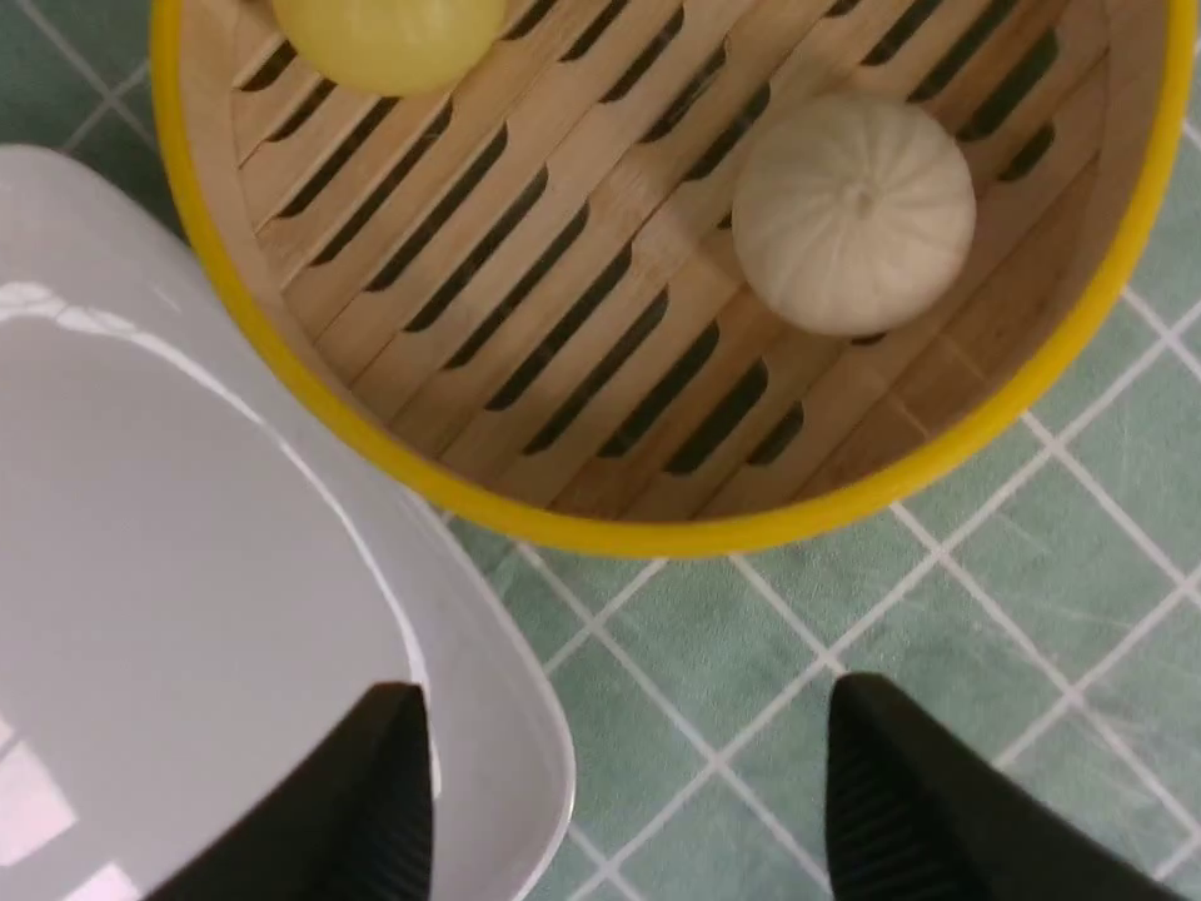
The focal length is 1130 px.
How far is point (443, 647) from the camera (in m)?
0.298
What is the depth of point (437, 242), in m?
0.285
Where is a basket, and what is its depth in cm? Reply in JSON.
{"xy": [459, 242], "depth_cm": 28.5}
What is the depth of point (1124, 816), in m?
0.297
